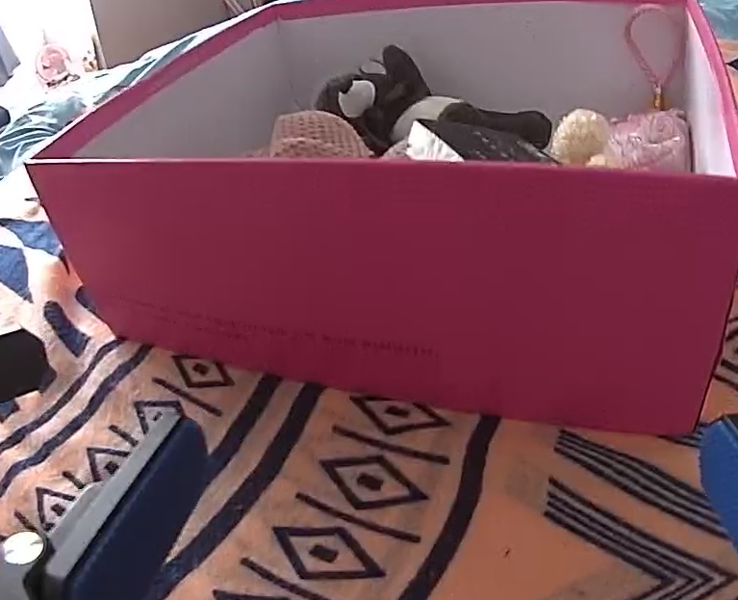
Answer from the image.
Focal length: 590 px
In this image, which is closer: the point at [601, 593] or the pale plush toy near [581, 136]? The point at [601, 593] is in front.
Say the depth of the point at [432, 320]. 19.3 cm from the camera.
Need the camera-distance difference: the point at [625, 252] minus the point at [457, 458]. Around -5.7 cm, I think.
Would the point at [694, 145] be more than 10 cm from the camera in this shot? yes
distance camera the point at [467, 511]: Around 18.8 cm.
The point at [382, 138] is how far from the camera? 35.3 cm from the camera.
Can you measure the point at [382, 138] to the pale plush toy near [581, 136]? It comes to 14.7 cm.
